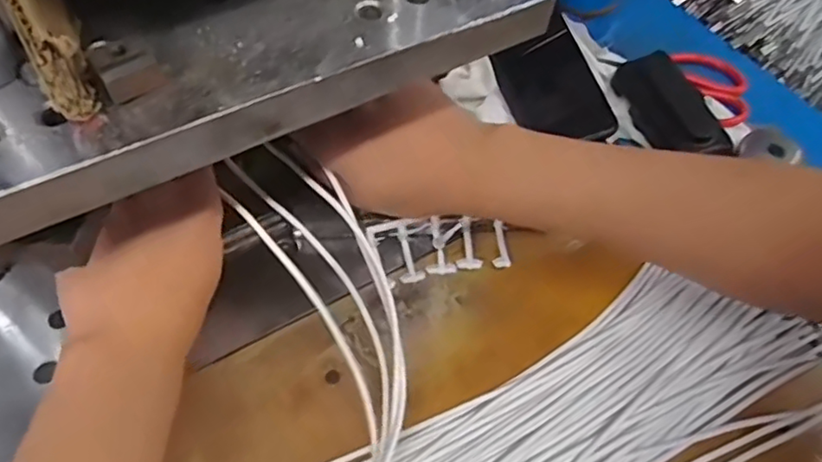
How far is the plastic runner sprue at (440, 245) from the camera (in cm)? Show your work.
Endpoints: (372, 244), (503, 223)
Actual size ≈ 8.6 cm
Size in the image = sqrt((503 - 372)^2 + (244 - 223)^2) = 133 px
Focal length ≈ 610 px
Distance = focal length * actual size / size in the image = 610 * 8.6 / 133 = 39.4 cm
